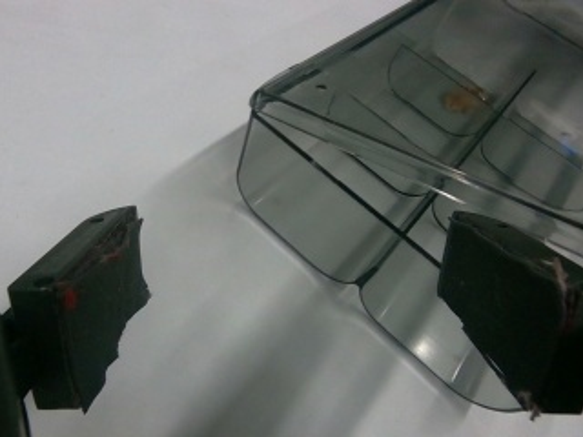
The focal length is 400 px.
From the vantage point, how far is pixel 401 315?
0.147m

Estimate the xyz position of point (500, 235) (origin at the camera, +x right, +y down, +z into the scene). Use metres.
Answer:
(0.043, 0.004, 0.087)

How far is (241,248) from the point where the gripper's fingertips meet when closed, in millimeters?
38

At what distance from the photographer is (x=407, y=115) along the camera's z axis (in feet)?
0.711

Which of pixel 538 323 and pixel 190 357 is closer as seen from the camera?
pixel 538 323

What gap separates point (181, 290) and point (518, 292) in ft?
0.318

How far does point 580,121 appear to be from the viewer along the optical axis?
23.5 cm

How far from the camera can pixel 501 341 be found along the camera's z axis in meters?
0.081

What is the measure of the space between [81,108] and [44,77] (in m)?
0.024

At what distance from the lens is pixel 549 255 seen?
0.260 ft

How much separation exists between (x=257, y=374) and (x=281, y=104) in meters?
0.086

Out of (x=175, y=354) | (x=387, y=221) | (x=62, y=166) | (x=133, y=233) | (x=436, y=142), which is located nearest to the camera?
(x=133, y=233)

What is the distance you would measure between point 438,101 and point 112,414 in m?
0.220

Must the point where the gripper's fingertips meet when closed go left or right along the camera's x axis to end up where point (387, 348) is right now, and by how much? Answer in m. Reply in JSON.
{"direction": "right", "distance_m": 0.034}

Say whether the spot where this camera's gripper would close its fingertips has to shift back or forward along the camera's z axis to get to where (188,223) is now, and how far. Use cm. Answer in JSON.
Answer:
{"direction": "forward", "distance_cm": 3.2}

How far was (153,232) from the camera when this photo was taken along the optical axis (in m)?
0.140

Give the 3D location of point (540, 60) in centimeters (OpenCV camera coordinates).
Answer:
(13.4, -8.6, 22.7)

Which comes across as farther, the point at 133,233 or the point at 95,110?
the point at 95,110

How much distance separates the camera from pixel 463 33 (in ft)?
0.788

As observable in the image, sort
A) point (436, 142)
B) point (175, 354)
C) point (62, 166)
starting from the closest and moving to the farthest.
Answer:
1. point (175, 354)
2. point (62, 166)
3. point (436, 142)

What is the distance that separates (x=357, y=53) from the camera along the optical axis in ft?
0.540

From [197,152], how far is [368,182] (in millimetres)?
77

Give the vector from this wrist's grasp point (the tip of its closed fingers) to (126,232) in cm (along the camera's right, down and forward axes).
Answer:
(-3.6, -0.5, -2.8)

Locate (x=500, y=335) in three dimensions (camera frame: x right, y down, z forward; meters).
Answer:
(0.041, 0.023, 0.081)

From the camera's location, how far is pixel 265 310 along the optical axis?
13.7 cm

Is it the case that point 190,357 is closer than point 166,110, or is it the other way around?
point 190,357

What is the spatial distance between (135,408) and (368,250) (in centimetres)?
10.0
